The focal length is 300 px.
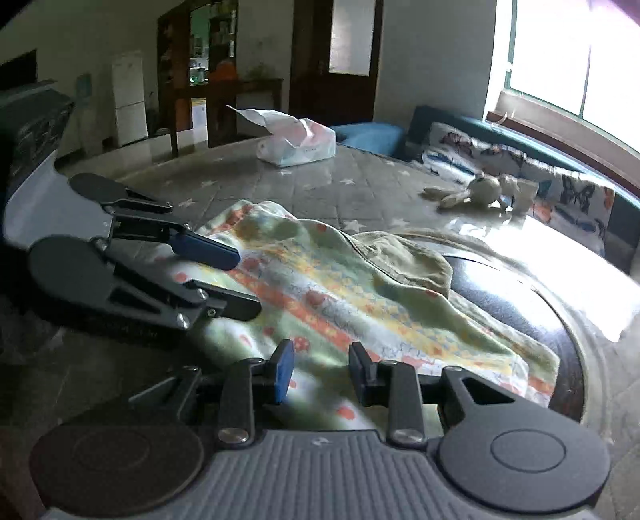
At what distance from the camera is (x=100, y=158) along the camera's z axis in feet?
9.560

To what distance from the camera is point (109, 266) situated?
12.0 cm

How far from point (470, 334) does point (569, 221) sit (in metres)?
1.456

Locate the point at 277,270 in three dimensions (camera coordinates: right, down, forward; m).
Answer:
(-0.032, -0.005, 0.218)

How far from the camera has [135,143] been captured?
335.8cm

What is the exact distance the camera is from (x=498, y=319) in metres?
0.219

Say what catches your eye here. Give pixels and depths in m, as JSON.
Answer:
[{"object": "plain olive garment", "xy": [404, 260], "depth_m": 0.249}, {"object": "dark circular inset", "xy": [520, 304], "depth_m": 0.234}]

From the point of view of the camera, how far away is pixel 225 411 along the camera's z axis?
0.212 feet

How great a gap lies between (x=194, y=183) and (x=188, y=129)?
13.811 ft

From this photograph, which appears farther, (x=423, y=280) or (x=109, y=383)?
(x=423, y=280)

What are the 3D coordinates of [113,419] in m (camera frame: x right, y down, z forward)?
(-0.050, 0.034, 0.052)

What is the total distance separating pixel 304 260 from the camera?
0.231 m

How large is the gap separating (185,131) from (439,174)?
3640 mm

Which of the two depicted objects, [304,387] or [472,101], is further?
[472,101]

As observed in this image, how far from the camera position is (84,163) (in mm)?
2828

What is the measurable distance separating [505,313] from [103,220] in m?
0.312

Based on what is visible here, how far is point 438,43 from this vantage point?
4.259ft
